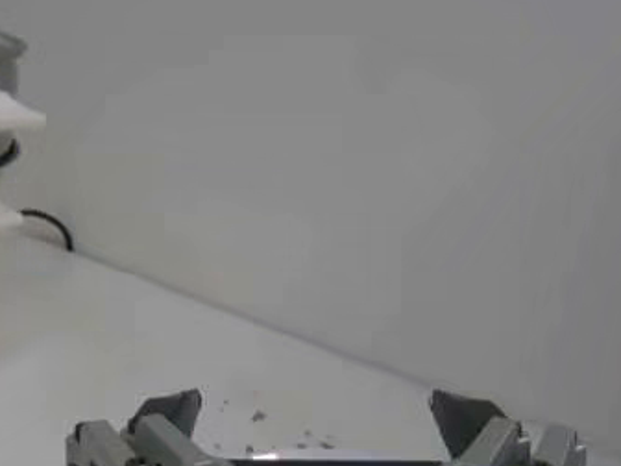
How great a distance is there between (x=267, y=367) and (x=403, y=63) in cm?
28.6

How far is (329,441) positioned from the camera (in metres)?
0.443

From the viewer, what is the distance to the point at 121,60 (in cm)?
60.8

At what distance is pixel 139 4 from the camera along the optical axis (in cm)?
59.2

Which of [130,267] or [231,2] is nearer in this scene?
[231,2]

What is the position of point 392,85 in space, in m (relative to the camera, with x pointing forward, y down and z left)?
(0.530, -0.126, -0.070)

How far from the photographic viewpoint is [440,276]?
548 millimetres

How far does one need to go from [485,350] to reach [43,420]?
37.2 cm

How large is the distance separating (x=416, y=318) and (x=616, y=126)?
229 mm

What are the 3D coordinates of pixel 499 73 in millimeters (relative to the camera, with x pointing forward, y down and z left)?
(503, -129, -153)

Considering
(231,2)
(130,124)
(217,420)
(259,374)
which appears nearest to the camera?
(217,420)

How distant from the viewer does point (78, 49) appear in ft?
2.037

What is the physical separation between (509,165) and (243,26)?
0.268 metres

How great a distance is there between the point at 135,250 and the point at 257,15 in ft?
0.889

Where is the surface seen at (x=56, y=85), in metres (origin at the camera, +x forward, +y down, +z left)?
(0.637, -0.155, 0.270)

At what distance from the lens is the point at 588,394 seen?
0.530 m

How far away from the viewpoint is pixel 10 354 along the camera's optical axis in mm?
445

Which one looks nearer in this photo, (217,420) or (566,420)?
(217,420)

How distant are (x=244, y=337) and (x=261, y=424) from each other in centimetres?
13.6

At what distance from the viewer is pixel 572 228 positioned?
0.508 meters

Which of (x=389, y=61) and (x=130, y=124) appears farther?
(x=130, y=124)

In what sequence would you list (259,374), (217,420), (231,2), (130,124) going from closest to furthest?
1. (217,420)
2. (259,374)
3. (231,2)
4. (130,124)

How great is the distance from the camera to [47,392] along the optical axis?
1.348ft
